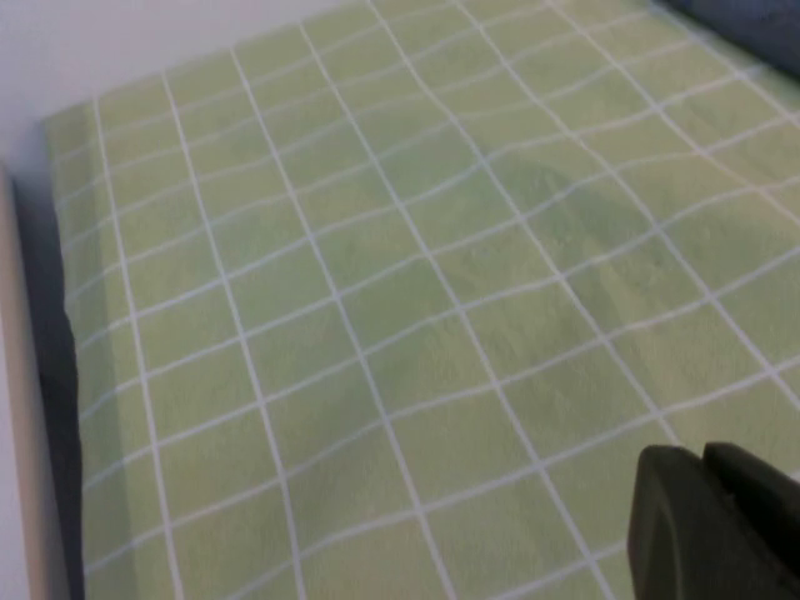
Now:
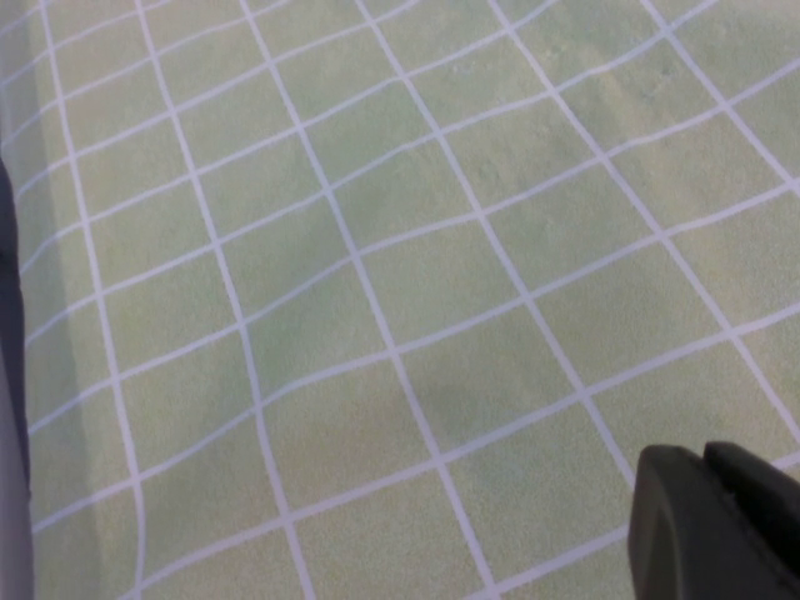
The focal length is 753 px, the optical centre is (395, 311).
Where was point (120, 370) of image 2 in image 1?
[172, 518]
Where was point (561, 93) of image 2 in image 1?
[567, 278]
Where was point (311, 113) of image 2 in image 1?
[346, 283]
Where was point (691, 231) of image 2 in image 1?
[683, 411]
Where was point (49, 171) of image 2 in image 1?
[110, 329]
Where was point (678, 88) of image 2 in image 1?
[668, 279]
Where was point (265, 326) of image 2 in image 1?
[304, 482]
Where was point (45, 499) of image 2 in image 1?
out of view
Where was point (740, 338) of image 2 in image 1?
hidden
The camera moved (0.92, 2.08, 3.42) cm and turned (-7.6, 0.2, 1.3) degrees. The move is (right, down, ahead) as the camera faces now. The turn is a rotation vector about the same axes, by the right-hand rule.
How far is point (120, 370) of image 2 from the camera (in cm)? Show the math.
Match in image 1: (172, 518)
Lens distortion: small
Corrected for the turn = (172, 518) rotated by (7.6, -0.2, -1.3) degrees = (179, 419)
Shift in x = 179 − 120 = 59 px
Pixels from centre = 179 − 395 = -216 px
Depth = (focal length × move right − pixels from centre × move ahead) ÷ shift = (753 × 0.92 − (-216) × 3.42) ÷ 59 = (692.76 − (-738.72)) ÷ 59 = 1431.48 ÷ 59 = 24.3 cm
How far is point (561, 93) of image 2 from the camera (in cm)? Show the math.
Match in image 1: (567, 278)
Lens distortion: small
Corrected for the turn = (567, 278) rotated by (7.6, -0.2, -1.3) degrees = (565, 173)
Shift in y = 173 − 93 = 80 px
Pixels from centre = 173 − 311 = -138 px
Depth = (focal length × move down − pixels from centre × move ahead) ÷ shift = (753 × 2.08 − (-138) × 3.42) ÷ 80 = (1566.24 − (-471.96)) ÷ 80 = 2038.2 ÷ 80 = 25.5 cm
